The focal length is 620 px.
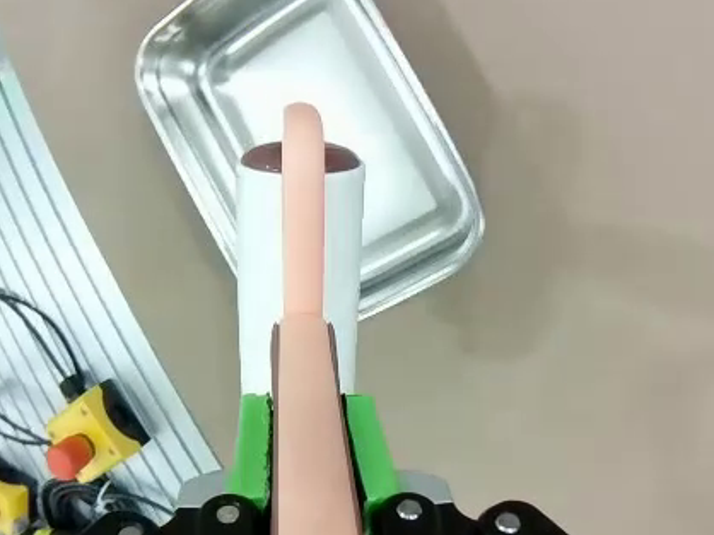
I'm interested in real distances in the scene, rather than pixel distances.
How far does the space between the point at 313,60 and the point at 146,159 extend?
128 millimetres

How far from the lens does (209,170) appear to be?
33.2 centimetres

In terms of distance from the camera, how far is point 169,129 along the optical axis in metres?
0.312

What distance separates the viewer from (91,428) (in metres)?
0.559

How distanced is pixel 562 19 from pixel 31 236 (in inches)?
21.91

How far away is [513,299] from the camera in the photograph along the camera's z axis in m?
0.335

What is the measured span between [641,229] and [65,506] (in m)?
0.677

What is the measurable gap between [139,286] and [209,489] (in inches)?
12.12

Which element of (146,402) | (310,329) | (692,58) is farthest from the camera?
(146,402)

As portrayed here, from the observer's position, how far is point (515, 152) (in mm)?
319

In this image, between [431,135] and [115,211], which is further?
[115,211]

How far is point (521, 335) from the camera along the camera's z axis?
338 mm

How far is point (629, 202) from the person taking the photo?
1.009ft

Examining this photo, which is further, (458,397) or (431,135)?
(458,397)

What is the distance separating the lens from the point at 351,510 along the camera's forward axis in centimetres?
10.8

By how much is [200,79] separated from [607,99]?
23.0 cm

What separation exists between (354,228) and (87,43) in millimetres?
297

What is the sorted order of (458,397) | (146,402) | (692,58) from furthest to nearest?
(146,402) > (458,397) > (692,58)

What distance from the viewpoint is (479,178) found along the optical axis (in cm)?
32.7

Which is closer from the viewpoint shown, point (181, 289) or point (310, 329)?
point (310, 329)

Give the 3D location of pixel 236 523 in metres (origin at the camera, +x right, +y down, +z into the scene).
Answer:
(-0.021, 0.045, 0.101)

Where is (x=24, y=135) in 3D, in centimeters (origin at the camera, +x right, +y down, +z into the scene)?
(-34.7, -14.1, 57.6)

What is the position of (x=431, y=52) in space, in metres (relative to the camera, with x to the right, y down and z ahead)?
(0.041, -0.116, 0.320)
